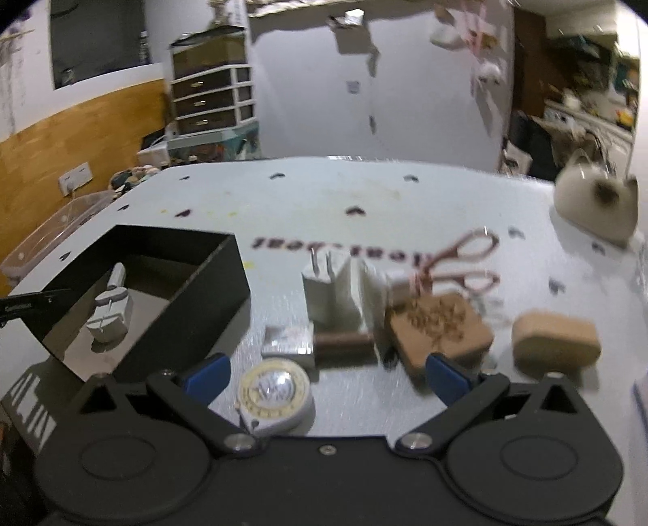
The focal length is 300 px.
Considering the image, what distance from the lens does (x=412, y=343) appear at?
214mm

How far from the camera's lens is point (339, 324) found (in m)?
0.261

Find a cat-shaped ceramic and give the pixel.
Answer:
[595,202]

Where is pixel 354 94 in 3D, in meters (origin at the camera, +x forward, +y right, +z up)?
(1.130, 0.106, 0.809)

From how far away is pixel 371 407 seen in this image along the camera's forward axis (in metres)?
0.197

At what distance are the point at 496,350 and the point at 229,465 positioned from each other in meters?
0.240

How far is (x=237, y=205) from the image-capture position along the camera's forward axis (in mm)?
472

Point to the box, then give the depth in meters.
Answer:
(211, 291), 0.234 meters

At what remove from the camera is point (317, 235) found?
0.381 meters

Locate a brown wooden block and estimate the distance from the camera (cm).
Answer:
(440,327), 22.4 cm

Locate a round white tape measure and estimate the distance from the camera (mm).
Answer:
(276, 399), 189 mm

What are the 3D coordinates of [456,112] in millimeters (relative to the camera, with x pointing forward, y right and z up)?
(1059, 536, 715)

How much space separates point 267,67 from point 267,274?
4.196 feet

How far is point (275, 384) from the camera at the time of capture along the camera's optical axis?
19.6cm

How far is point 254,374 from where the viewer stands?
204 mm

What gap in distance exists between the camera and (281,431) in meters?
0.182

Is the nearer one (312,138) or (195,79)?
(195,79)

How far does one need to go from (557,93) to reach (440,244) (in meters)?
3.298

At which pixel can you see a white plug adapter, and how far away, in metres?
[327, 291], 0.237 metres

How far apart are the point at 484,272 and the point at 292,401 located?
9.59 inches

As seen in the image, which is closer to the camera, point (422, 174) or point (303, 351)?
point (303, 351)

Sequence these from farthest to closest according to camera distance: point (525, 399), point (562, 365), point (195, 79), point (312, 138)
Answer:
point (312, 138), point (195, 79), point (562, 365), point (525, 399)
